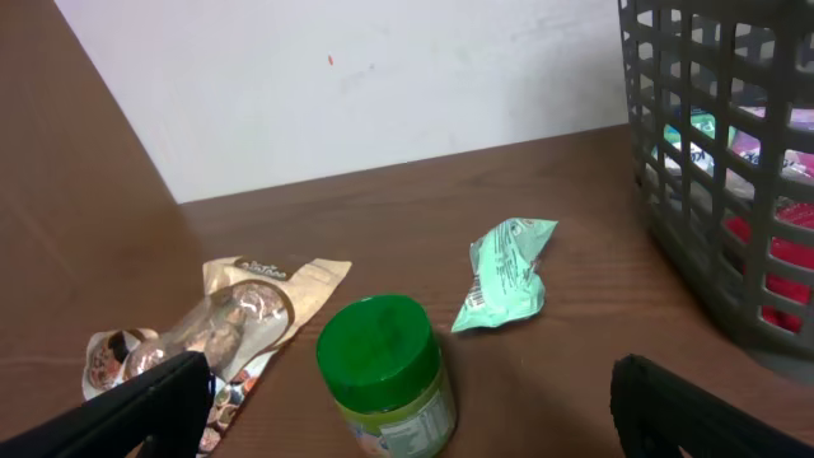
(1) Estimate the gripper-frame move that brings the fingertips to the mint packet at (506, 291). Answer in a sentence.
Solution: In the end effector's own frame, reaching the mint packet at (506, 291) takes a move of 69 mm right, 96 mm down and 173 mm forward.
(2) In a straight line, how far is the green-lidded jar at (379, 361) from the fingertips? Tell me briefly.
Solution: Approximately 124 mm.
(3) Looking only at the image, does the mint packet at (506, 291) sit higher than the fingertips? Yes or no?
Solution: Yes.
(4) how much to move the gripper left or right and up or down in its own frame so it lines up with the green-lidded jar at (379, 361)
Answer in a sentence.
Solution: It's 15 mm left and 83 mm down in the gripper's frame.
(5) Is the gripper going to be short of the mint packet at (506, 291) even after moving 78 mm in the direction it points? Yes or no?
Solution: Yes
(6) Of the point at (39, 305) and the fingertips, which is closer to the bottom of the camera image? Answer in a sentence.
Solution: The fingertips are nearer the bottom of the camera image than the point at (39, 305).
